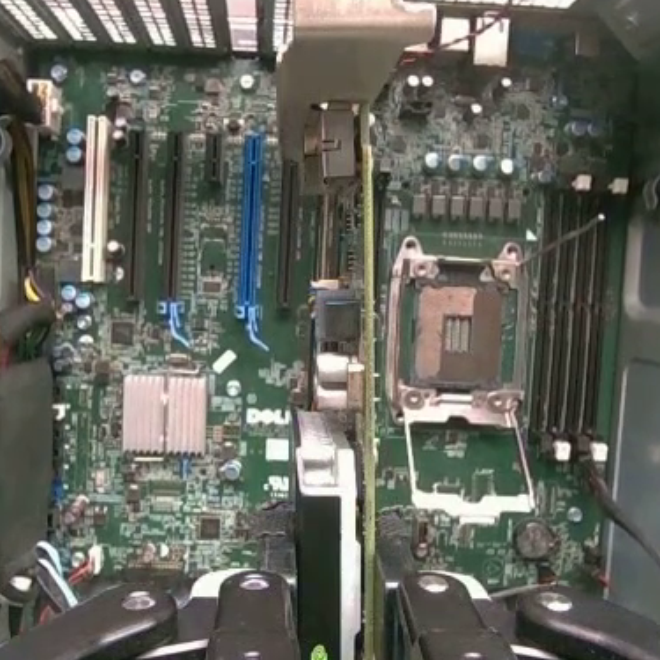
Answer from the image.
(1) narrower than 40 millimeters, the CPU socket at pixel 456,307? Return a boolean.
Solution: false
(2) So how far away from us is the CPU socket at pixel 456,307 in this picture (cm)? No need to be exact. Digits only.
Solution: 38
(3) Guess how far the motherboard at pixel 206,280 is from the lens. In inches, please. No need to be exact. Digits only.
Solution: 15
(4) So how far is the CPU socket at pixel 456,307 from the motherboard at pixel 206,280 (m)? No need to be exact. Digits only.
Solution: 0.14
